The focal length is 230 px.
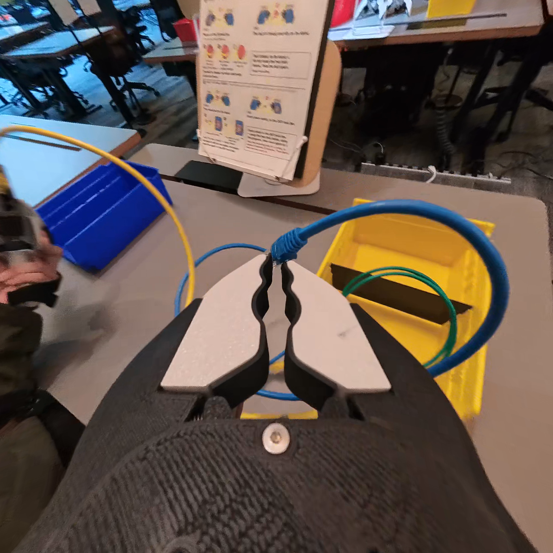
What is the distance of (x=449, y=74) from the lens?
2271 millimetres

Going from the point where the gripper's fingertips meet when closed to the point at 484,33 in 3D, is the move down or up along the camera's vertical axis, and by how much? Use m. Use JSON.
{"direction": "up", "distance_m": 1.044}

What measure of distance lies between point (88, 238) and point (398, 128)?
7.454 ft

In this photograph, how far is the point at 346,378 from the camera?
6.6cm

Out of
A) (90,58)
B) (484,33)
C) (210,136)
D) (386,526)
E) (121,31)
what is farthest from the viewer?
(121,31)

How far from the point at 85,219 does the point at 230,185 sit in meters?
0.42

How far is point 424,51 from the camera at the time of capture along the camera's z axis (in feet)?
3.84

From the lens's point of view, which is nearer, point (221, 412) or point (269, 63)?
point (221, 412)

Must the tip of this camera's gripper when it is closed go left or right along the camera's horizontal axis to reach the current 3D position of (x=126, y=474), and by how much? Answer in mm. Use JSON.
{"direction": "left", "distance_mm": 29}

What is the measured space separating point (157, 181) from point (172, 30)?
176.45 inches

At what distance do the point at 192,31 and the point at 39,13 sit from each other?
426.9 cm

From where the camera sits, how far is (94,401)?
1.309 feet

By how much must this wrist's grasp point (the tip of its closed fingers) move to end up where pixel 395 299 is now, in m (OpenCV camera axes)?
(0.194, 0.045, 0.235)

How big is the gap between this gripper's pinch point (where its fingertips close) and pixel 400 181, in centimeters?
58.6

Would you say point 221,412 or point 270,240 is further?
point 270,240

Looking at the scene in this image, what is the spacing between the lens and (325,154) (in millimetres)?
1910

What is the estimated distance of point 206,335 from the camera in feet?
0.26

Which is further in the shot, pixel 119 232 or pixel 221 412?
pixel 119 232

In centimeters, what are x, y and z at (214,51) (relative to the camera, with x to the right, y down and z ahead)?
(-12.8, -46.5, 47.9)

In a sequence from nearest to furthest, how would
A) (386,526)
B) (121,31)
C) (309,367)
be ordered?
(386,526) < (309,367) < (121,31)

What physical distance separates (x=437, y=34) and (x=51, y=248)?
1.68 meters

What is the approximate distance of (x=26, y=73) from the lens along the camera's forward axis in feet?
9.82

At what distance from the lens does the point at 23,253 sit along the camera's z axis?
14.46 inches

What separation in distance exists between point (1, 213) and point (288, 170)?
0.45 m

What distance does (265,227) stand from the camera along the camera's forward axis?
1.865ft

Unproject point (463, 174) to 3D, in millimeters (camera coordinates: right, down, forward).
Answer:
(1194, -649, 1483)

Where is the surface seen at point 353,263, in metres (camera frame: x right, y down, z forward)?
(0.156, -0.027, 0.470)
